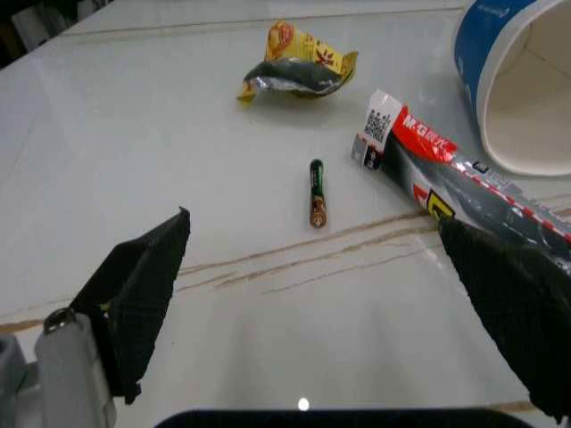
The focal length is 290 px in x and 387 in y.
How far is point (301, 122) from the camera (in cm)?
25.0
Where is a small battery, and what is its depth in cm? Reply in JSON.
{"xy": [316, 191], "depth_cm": 18.7}
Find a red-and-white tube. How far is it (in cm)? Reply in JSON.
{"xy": [445, 170], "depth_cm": 16.3}
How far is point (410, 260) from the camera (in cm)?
16.3
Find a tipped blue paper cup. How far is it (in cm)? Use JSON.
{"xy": [512, 80], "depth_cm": 19.0}
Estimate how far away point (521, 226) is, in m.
0.137
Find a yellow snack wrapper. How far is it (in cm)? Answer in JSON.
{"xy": [298, 67], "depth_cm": 23.6}
